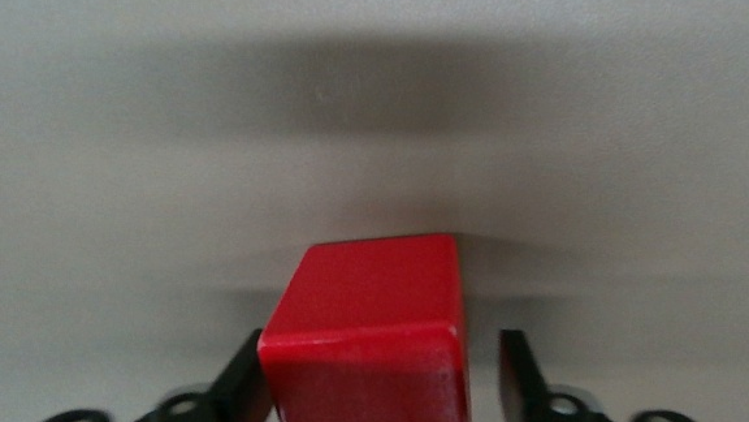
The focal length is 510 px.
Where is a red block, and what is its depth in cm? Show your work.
Location: (362, 347)
Opposite edges: (261, 364), (463, 349)
Size in pixels = √((463 − 261)² + (364 − 349)²) = 203 px
True size ≈ 4.8 cm
Depth = focal length × true size ÷ size in pixels = 510 × 4.8 ÷ 203 = 12.1 cm
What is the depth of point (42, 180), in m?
0.160
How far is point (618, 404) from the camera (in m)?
0.180
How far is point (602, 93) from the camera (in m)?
0.146
